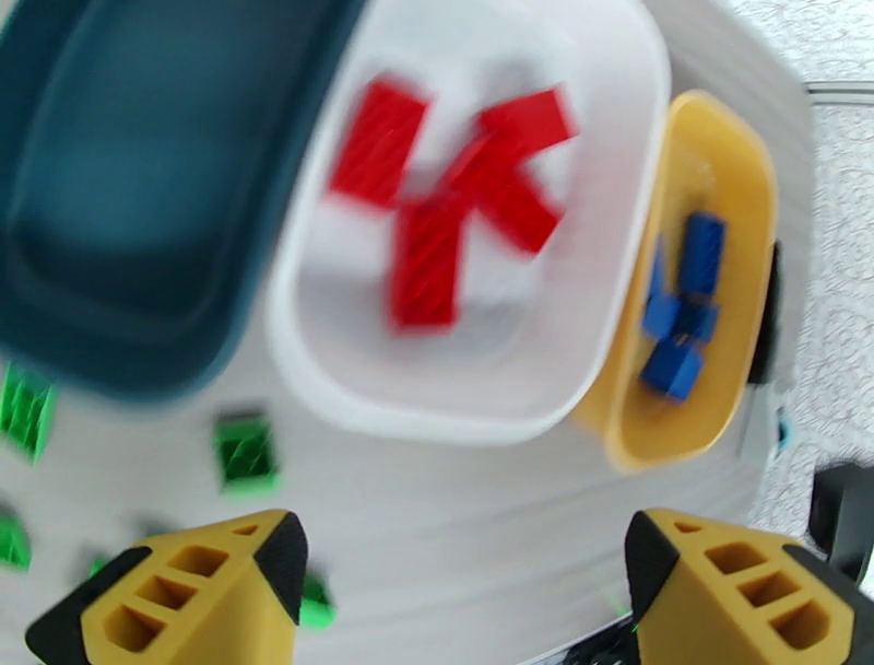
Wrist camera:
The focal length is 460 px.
Tap the small red studded plastic brick at (387,126) on its right side, camera view. Does the small red studded plastic brick at (387,126) end up closer or farther, relative to the smaller green brick at (244,442)?
closer

Slicing the image top to bottom at a point between the smaller green brick at (244,442) and the small red studded plastic brick at (387,126), would the small red studded plastic brick at (387,126) be in the right or left half?
right

